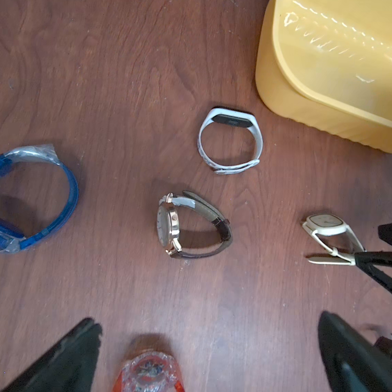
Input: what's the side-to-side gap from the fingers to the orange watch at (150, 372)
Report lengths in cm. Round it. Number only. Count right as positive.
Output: -5
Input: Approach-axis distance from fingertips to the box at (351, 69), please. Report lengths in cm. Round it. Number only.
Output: 26
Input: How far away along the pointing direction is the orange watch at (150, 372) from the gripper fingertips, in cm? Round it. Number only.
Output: 4
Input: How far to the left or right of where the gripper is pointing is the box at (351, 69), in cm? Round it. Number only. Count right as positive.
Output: 18
